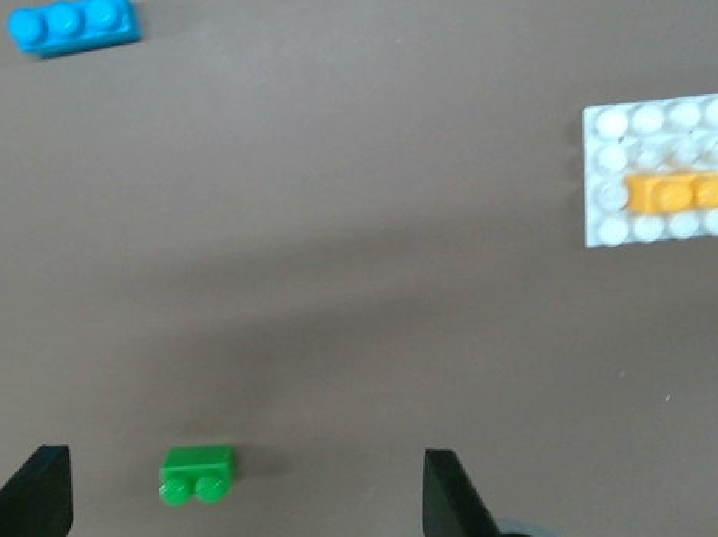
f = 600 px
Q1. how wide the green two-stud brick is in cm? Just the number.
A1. 7.0

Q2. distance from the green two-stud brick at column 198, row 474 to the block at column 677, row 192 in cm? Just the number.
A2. 48.9

